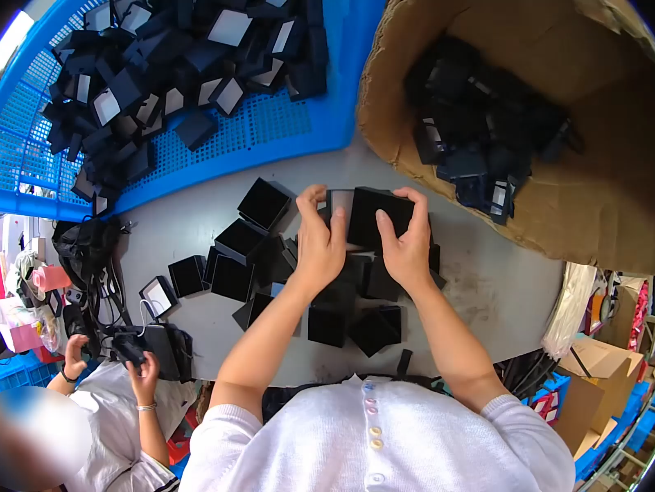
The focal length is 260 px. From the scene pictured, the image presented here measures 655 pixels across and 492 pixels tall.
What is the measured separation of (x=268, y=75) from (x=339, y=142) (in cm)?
26.2

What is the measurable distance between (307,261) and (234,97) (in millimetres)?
503

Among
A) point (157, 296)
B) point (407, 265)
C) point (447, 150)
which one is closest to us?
point (407, 265)

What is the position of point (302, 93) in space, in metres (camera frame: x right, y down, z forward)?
(-0.059, -0.354, 0.513)

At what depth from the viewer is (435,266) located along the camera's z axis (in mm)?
561

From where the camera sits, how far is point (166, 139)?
22.31 inches

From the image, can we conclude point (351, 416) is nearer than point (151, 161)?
Yes

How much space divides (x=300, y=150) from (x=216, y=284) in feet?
1.188

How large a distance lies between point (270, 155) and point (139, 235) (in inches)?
16.96

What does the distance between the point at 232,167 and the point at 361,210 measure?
1.232 feet

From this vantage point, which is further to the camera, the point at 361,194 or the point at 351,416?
the point at 361,194

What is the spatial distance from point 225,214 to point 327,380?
1.572 feet

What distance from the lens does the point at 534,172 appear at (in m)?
0.593

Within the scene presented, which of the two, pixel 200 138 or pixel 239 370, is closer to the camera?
pixel 239 370

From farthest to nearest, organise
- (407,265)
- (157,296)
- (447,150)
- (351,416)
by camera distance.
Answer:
(157,296), (447,150), (407,265), (351,416)

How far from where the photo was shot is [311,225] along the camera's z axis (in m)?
0.311

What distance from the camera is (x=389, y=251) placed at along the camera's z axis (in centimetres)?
31.3

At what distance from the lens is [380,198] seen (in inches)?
12.83

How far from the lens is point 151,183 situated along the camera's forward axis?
0.547 m

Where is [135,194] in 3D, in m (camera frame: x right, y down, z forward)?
(-0.530, -0.145, 0.544)

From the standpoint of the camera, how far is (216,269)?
519 millimetres

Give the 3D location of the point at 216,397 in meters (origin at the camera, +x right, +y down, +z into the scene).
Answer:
(-0.162, 0.215, 0.292)

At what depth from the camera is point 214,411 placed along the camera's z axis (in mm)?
250
